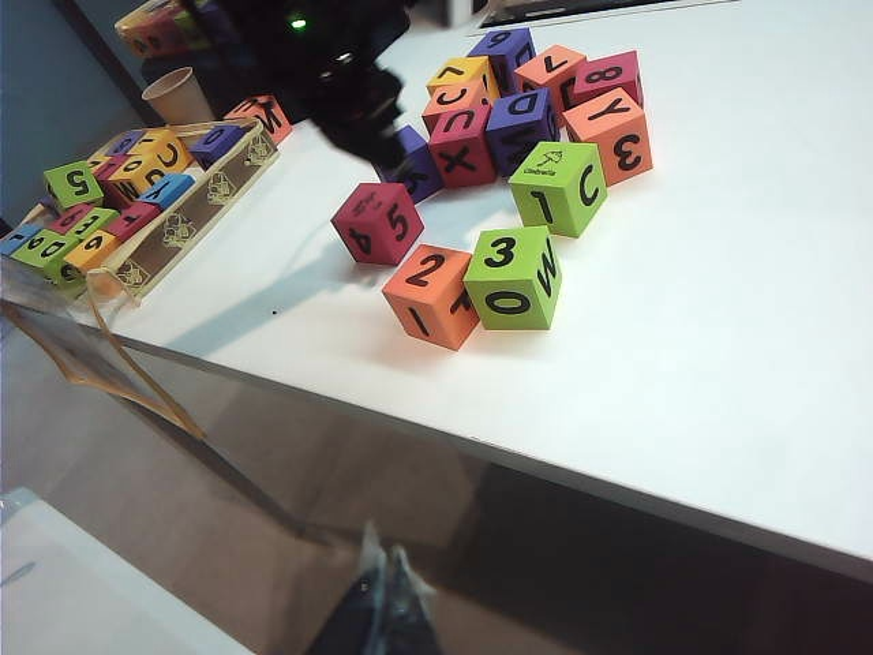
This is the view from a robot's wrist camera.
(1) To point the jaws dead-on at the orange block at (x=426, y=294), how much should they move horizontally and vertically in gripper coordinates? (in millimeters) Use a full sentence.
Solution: The sideways and vertical offset from the gripper's axis to the orange block at (x=426, y=294) is 10 millimeters to the left and 120 millimeters down.
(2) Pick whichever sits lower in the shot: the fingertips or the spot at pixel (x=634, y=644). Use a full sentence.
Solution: In the shot, the spot at pixel (x=634, y=644) appears lower than the fingertips.
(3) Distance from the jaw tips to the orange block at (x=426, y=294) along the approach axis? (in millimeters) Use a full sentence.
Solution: In the gripper's forward direction, the gap from the tips to the orange block at (x=426, y=294) measures 307 millimeters.
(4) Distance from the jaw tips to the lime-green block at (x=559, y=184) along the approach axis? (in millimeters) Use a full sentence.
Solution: In the gripper's forward direction, the gap from the tips to the lime-green block at (x=559, y=184) measures 376 millimeters.
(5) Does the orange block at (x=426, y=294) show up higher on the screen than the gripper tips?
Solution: Yes.
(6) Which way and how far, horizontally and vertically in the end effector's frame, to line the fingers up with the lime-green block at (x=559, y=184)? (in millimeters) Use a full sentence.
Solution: The alignment correction needed for the lime-green block at (x=559, y=184) in the gripper's own frame is 85 millimeters to the right and 67 millimeters down.
